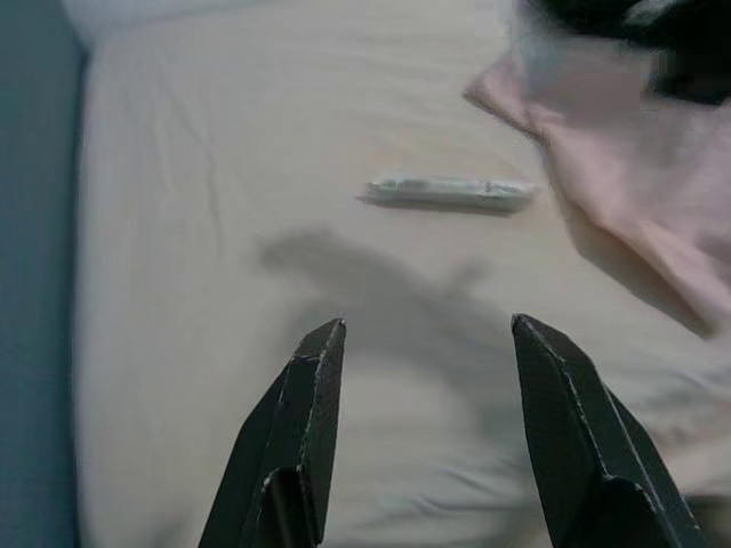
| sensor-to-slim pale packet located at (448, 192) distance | 406 millimeters |
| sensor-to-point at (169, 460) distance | 254 millimeters |
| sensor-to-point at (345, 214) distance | 412 millimeters |
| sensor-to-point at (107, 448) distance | 260 millimeters |
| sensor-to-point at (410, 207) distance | 417 millimeters |
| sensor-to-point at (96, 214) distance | 416 millimeters |
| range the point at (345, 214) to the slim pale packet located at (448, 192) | 91 millimeters |
